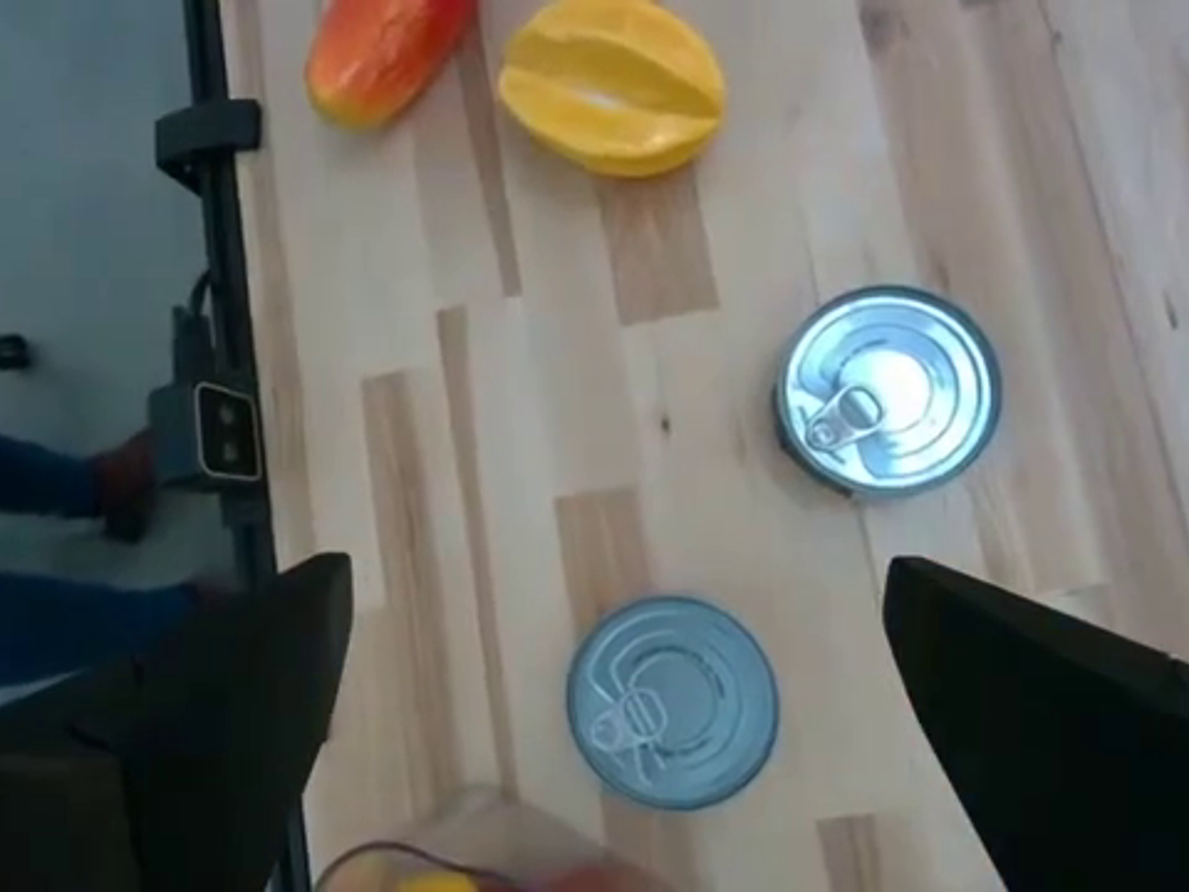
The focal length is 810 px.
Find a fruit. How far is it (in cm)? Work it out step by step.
Pixel: (613, 87)
Opposite edges: (499, 87), (724, 87)
Span in pixels = 724 - 499 = 225 px
Real span ≈ 9.9 cm
Depth = focal length · real span / span in pixels = 810 · 9.9 / 225 = 35.6 cm
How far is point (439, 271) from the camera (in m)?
0.40
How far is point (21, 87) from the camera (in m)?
1.48
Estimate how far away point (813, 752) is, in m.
0.34
